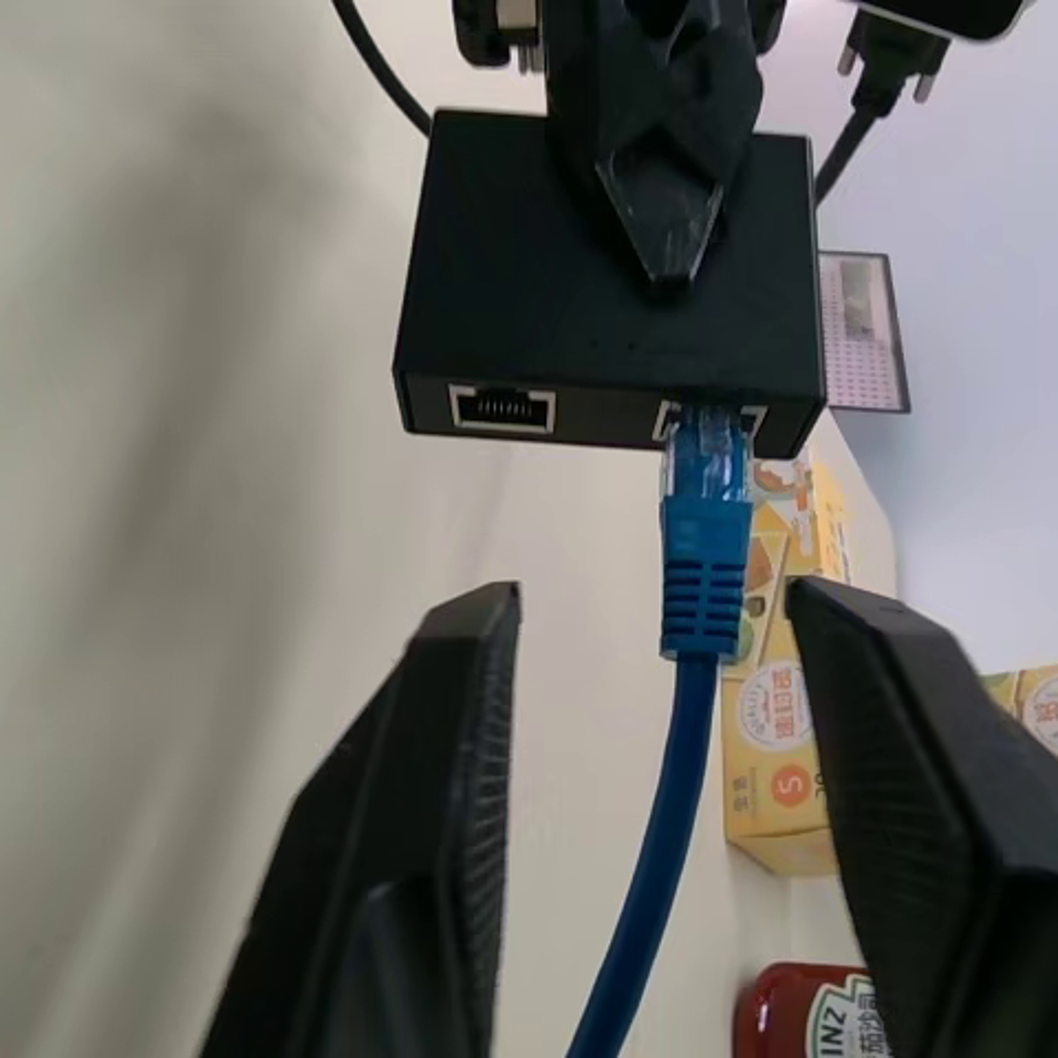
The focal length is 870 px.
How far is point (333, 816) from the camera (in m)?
0.07
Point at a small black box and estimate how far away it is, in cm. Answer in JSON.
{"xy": [532, 336], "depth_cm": 11.6}
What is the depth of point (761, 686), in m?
0.40
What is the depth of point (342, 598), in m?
0.22
